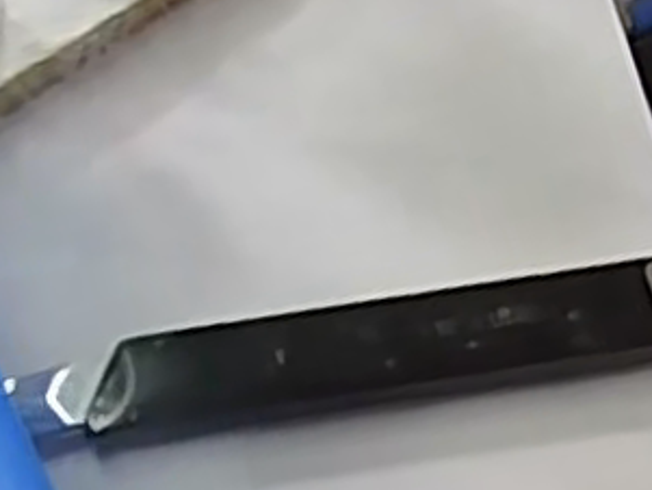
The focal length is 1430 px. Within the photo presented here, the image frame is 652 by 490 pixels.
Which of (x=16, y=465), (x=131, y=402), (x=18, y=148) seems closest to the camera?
(x=16, y=465)

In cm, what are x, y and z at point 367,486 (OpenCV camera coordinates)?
(0.6, 3.6, 21.3)

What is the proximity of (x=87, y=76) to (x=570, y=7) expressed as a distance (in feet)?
0.295

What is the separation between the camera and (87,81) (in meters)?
0.250

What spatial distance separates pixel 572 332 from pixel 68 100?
3.75 inches

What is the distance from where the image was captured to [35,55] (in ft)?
0.795

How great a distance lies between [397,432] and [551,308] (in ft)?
0.099

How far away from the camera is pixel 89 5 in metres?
0.248

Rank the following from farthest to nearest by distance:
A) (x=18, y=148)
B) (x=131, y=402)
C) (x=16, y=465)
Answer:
(x=18, y=148) → (x=131, y=402) → (x=16, y=465)

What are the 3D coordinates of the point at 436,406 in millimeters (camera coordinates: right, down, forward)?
(17, 25, 221)

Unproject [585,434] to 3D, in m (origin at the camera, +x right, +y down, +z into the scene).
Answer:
(0.039, 0.029, 0.220)

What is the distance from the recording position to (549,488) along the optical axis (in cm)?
21.4

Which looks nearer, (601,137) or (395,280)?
(395,280)

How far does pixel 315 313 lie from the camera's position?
0.220 meters

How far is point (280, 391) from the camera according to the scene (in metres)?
0.213

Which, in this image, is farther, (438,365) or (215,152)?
(215,152)

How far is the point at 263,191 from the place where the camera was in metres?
0.238

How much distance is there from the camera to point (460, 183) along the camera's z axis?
241 millimetres

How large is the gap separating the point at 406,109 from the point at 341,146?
0.049 feet

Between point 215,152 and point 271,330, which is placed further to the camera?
point 215,152

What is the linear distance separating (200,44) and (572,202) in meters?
0.072

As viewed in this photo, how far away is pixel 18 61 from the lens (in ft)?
0.792

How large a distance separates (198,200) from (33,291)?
0.104 feet
